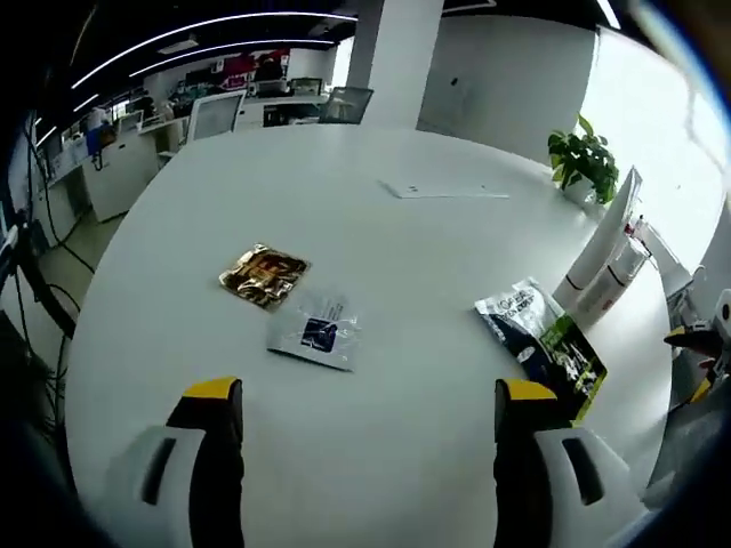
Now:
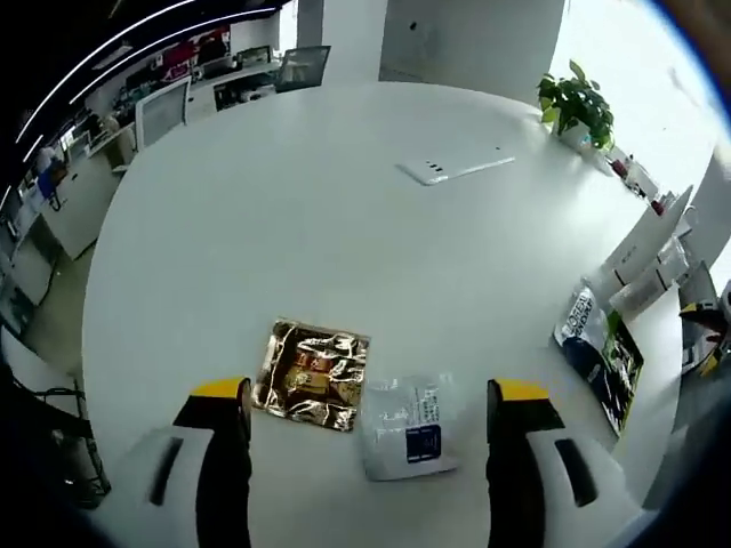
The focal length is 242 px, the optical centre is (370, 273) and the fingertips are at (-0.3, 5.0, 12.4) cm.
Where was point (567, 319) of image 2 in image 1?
[498, 301]
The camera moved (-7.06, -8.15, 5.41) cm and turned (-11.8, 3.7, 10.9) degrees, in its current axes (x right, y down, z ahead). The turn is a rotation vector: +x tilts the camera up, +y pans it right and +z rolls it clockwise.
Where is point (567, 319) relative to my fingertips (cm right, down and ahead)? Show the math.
Match in image 1: (498, 301)
Lens distortion: too large to triangulate
Depth by eye ≈ 16.3 cm
Right of the camera ≈ 17.9 cm
Down from the camera ≈ 4.2 cm
From the fingertips = (right, down, depth) − fingertips = (17.9, 4.2, 16.3) − (-0.3, 5.0, 12.4) = (18.2, -0.8, 3.9) cm
Would the fingertips close on that exact spot? no
